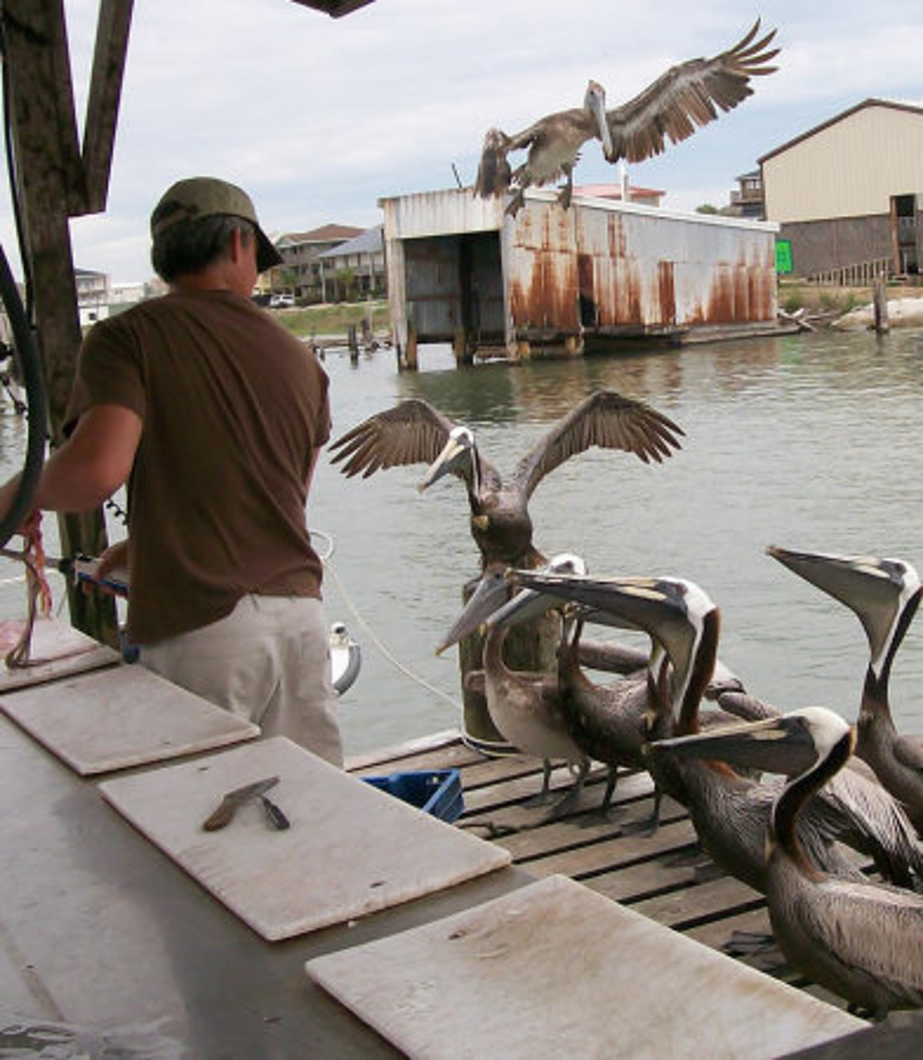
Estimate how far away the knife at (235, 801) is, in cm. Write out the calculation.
Opposite edges: (202, 829), (276, 777)
Real size across the line of sight ≈ 12.7 cm
Size in pixels = √((276 − 202)² + (829 − 777)²) = 90 px
Focal length ≈ 1510 px
Depth = focal length × real size / size in pixels = 1510 × 12.7 / 90 = 213.1 cm
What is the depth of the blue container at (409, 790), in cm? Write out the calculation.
Opposite edges: (363, 780), (460, 774)
Real size across the line of sight ≈ 27.8 cm
Size in pixels = √((460 − 363)² + (780 − 774)²) = 97 px
Depth = focal length × real size / size in pixels = 1510 × 27.8 / 97 = 432.8 cm
